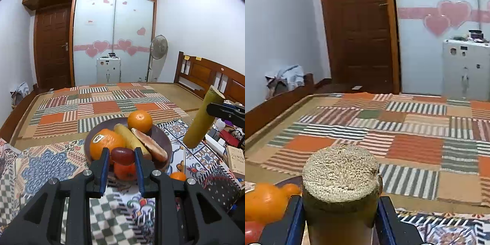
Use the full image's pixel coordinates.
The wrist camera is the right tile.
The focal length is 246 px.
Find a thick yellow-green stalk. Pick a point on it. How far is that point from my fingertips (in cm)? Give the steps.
Where the fingertips would meet: pixel (339, 211), depth ≈ 12.9 cm
Thick yellow-green stalk: pixel (341, 238), depth ≈ 10.6 cm
Forward = object depth − fingertip depth = 10.6 − 12.9 = -2.3 cm
Right of the fingertips ≈ 0.1 cm
Down from the fingertips ≈ 0.6 cm
Straight-line distance = √(forward² + right² + down²) = √((-2.3)² + 0.1² + 0.6²) = 2.4 cm
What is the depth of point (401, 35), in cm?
188.0
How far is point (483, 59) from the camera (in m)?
1.342
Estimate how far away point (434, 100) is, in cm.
118.0
